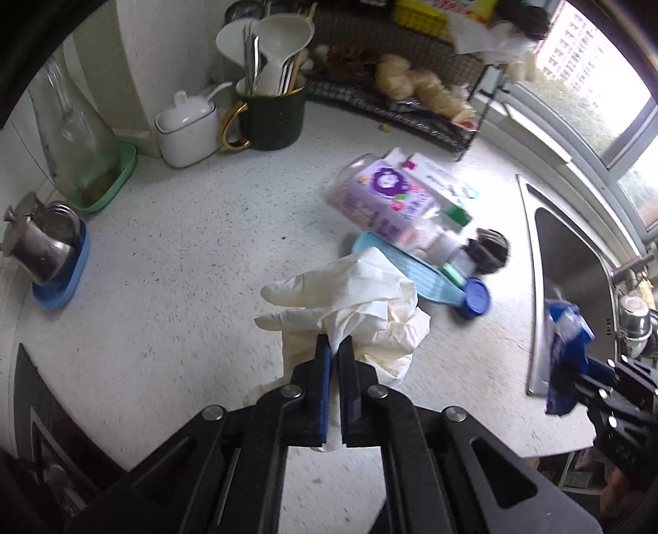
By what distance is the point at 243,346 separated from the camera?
0.677 feet

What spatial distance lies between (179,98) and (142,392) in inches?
12.76

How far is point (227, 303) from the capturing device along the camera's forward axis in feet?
0.716

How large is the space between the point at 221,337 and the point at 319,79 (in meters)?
0.392

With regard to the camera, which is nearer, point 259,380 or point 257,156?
point 259,380

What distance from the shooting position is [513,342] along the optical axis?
0.802ft

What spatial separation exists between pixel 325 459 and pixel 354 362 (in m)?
0.156

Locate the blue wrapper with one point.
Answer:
(568, 349)

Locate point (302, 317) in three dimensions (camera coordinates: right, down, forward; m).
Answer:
(-0.014, 0.019, 0.113)

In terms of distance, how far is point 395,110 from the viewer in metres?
0.329

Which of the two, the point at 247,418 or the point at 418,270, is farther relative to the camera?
the point at 418,270

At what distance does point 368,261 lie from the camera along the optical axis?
12.6 centimetres

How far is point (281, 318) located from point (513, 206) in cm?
43.0

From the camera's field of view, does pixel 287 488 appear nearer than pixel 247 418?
No

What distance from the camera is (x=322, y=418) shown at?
0.067 meters

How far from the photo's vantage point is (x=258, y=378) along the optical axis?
19.8cm

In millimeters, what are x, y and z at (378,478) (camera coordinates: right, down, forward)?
(41, 185, 174)

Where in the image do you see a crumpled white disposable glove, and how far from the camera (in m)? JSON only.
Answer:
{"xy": [354, 296], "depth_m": 0.111}

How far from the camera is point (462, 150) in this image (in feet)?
1.146
